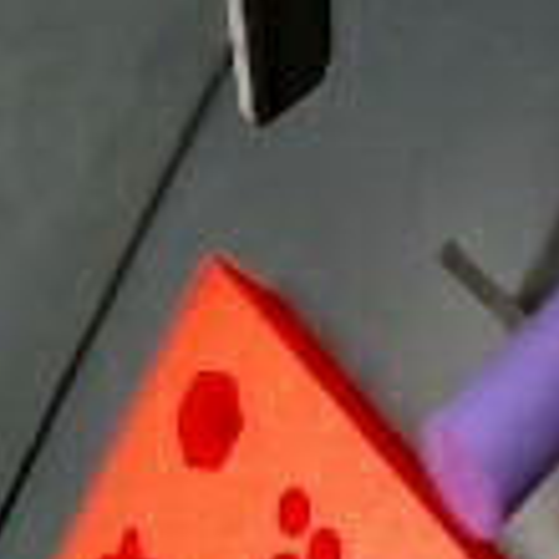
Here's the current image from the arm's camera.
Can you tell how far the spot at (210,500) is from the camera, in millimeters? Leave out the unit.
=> 352
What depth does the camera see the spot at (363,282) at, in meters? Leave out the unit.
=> 0.388
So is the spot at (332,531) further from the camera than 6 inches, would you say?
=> yes
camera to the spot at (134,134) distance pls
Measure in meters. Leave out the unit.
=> 0.467
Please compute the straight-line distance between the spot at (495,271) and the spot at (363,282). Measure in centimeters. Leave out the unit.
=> 6.8
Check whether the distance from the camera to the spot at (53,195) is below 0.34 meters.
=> no
